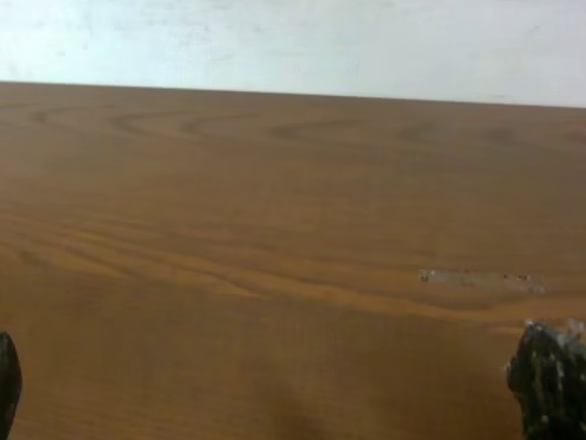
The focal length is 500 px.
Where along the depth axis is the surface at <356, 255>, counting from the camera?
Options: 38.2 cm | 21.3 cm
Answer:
38.2 cm
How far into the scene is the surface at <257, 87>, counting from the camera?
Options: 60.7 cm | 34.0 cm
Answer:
60.7 cm
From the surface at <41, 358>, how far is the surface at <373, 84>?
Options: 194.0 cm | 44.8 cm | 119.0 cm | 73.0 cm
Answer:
44.8 cm
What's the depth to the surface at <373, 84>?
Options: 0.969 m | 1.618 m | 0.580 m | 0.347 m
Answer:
0.580 m
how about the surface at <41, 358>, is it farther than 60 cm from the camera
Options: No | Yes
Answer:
No
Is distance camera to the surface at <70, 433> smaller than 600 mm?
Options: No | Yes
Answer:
Yes
